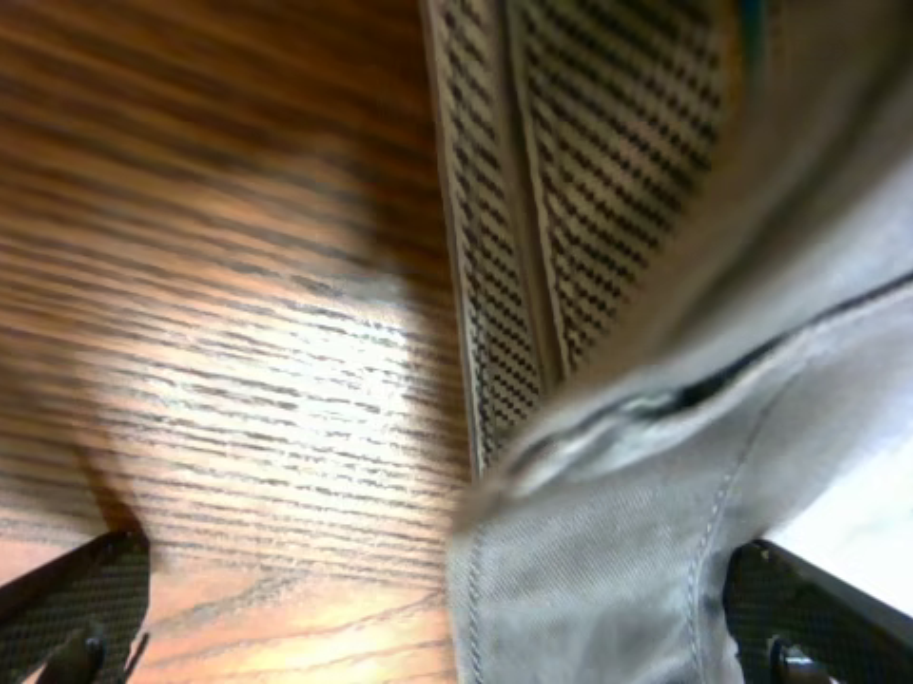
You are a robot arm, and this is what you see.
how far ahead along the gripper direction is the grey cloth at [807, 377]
That'd be 1.1 cm.

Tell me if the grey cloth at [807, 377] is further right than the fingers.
Yes

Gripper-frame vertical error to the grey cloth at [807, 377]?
The gripper should go 2.6 cm up.

